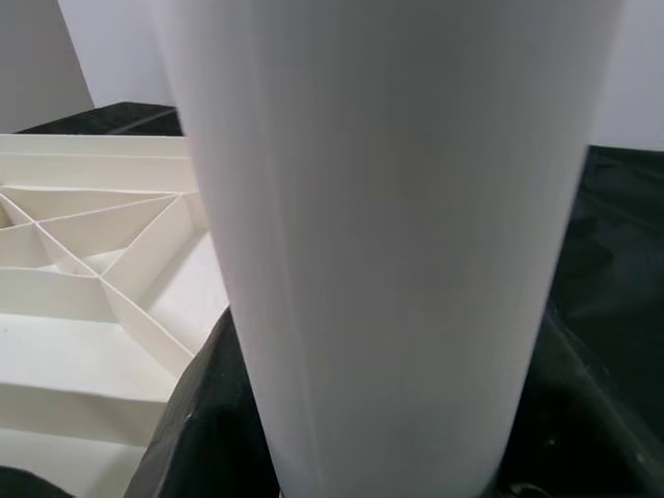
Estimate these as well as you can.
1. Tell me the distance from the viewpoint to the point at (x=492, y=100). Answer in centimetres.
It's about 4.1 cm away.
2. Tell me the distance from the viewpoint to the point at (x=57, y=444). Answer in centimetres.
It's about 20.3 cm away.
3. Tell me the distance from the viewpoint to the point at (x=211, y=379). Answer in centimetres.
It's about 6.1 cm away.
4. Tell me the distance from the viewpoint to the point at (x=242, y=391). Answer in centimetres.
It's about 6.0 cm away.
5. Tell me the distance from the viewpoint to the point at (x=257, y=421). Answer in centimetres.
It's about 6.1 cm away.
